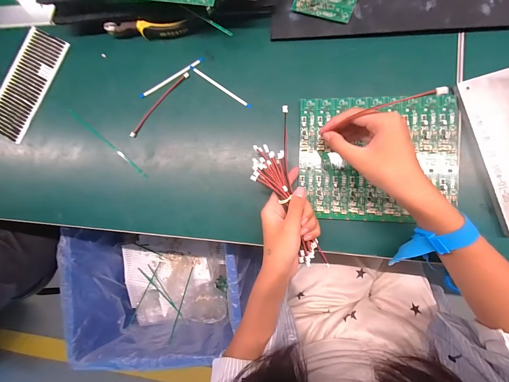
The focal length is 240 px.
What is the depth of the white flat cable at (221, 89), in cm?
36.2
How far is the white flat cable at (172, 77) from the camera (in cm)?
37.6
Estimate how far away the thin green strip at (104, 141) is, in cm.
38.5
